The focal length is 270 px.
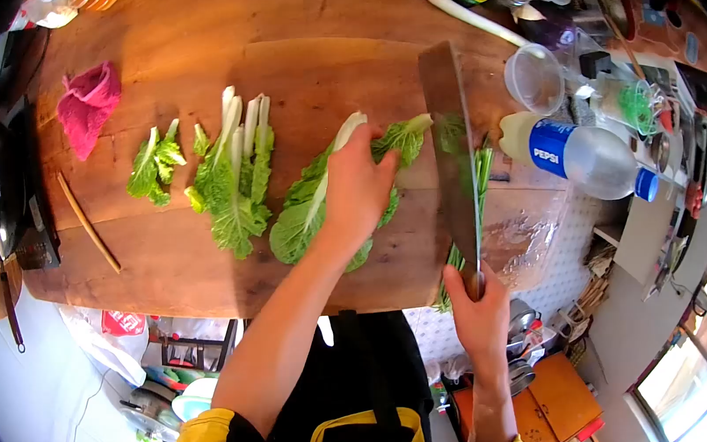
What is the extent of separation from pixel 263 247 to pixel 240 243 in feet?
0.132

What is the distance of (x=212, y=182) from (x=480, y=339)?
14.71 inches

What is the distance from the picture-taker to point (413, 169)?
378 millimetres

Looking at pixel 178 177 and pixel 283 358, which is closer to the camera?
pixel 283 358

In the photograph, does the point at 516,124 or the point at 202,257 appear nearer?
the point at 516,124

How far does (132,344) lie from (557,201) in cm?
133.4

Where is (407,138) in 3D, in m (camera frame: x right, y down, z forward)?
(0.064, -0.101, 0.313)

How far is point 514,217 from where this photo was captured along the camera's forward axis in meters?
0.435

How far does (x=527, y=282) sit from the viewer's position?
0.510 metres

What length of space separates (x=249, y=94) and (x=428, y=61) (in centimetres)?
23.6

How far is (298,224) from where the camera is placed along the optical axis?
36.3 cm

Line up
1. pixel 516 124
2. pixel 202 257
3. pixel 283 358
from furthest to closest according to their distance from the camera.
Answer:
pixel 202 257 → pixel 516 124 → pixel 283 358

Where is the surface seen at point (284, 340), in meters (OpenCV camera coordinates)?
(-0.063, 0.107, 0.221)

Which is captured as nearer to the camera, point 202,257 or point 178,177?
point 178,177

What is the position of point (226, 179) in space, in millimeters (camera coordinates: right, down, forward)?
(-161, -54, 315)

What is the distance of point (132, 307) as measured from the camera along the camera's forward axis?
0.408 metres

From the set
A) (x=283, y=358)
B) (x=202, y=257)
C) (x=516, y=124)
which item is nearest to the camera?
(x=283, y=358)

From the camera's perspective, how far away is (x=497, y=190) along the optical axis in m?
0.403

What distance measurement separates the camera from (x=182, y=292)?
1.334ft

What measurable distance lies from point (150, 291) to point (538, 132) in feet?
2.231

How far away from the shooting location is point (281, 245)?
37.1 cm

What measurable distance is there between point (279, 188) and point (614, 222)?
7.851 ft

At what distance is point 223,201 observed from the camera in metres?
0.325
